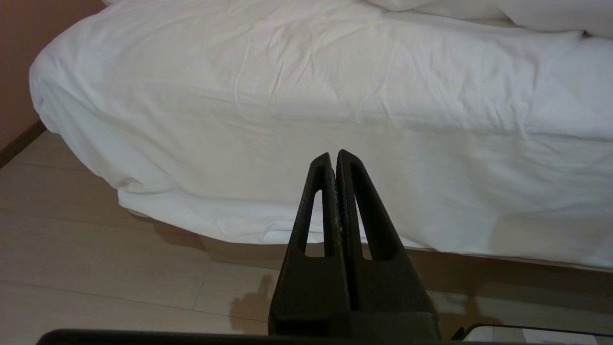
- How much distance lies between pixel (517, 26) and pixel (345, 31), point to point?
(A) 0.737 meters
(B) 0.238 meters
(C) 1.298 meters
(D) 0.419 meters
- B
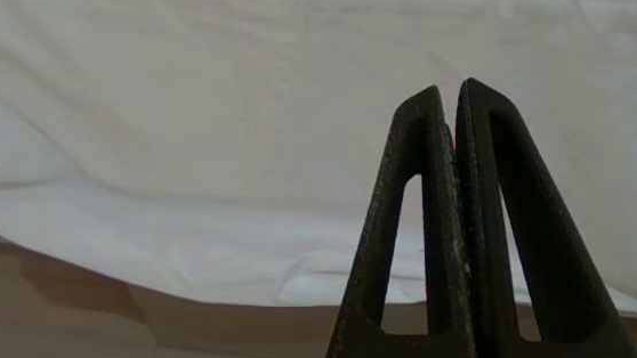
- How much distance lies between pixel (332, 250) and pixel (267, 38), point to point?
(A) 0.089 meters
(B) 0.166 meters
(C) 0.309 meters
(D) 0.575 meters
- B
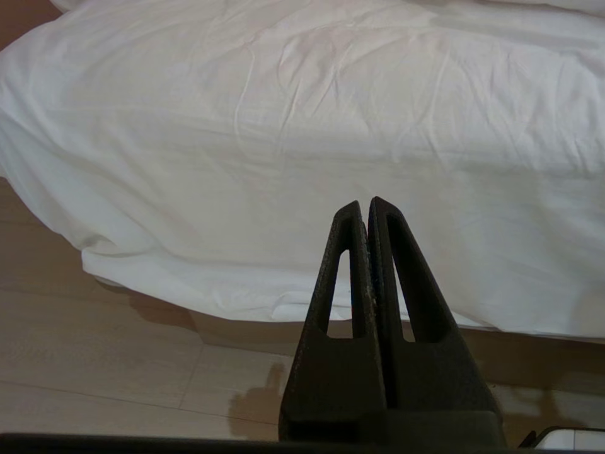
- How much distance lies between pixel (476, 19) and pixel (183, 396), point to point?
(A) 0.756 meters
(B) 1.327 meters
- A
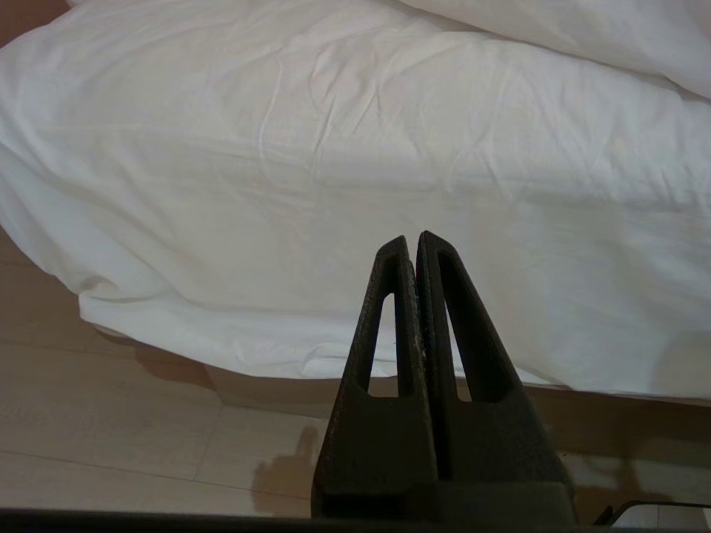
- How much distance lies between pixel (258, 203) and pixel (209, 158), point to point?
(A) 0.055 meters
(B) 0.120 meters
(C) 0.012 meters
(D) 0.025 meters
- A
